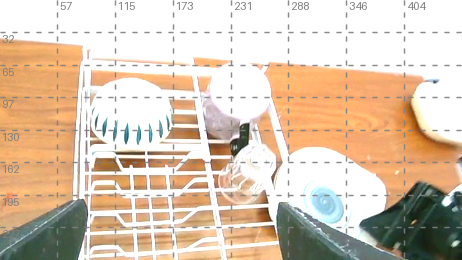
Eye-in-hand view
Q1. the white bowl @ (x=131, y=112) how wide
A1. I'd say 10.4 cm.

